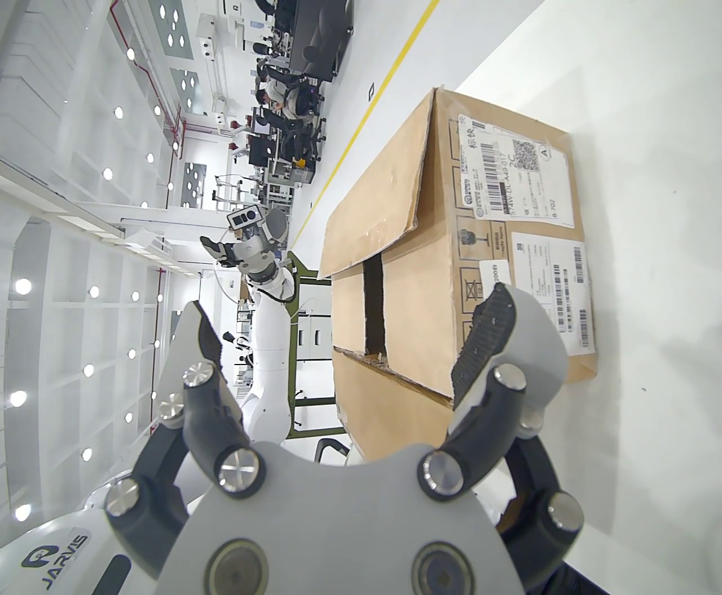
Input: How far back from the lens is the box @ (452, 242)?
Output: 7 in
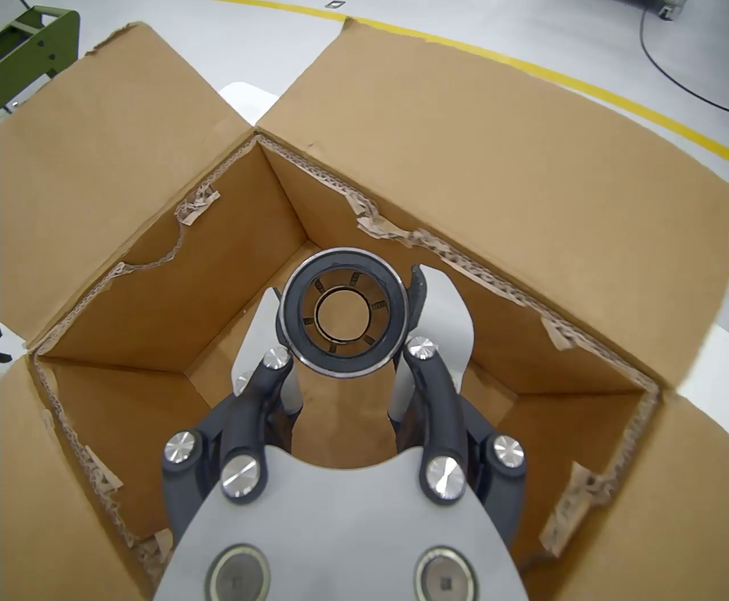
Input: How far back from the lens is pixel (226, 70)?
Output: 62 in
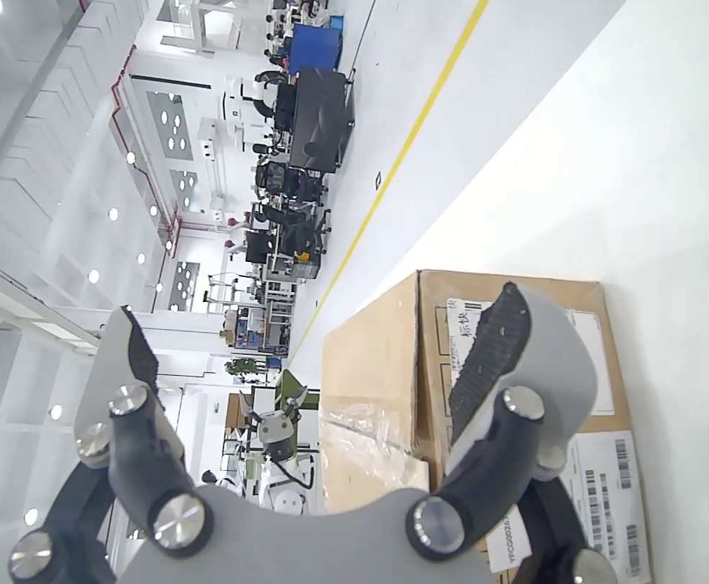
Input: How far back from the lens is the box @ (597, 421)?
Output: 10 in
